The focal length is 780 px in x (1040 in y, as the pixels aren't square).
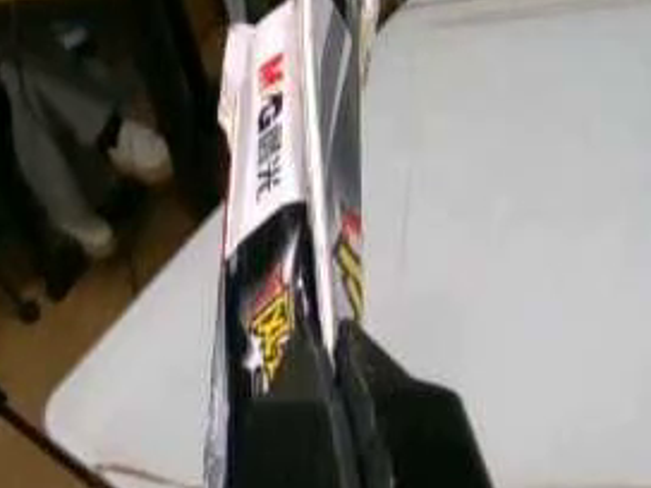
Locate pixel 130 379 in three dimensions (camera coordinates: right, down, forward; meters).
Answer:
(-0.118, 0.060, 0.450)

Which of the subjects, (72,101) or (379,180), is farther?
(72,101)

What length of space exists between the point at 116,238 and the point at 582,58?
191.5cm

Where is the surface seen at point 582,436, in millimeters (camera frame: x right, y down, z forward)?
(105, 60, 324)

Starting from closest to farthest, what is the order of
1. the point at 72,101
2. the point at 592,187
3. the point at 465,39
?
1. the point at 592,187
2. the point at 465,39
3. the point at 72,101

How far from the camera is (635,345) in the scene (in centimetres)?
34.8

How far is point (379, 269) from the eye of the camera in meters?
0.445

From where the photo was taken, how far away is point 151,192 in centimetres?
243.8

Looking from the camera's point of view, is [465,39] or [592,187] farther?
[465,39]

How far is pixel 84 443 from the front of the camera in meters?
0.423

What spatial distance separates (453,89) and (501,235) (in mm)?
143

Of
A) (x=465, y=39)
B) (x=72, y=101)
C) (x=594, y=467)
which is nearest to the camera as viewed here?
(x=594, y=467)

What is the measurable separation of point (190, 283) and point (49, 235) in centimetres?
182.7

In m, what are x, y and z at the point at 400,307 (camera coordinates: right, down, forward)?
(0.038, 0.025, 0.415)

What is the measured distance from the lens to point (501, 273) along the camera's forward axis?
40.8cm

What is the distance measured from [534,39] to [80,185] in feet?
5.777

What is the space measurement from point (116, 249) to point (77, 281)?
13.3cm

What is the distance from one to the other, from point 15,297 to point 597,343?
6.722 ft

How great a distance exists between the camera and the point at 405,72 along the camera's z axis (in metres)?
0.593

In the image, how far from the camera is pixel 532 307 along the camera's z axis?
15.11 inches

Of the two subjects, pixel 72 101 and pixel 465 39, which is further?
pixel 72 101

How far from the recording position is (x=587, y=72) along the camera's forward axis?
50.9cm

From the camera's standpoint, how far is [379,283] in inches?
17.16
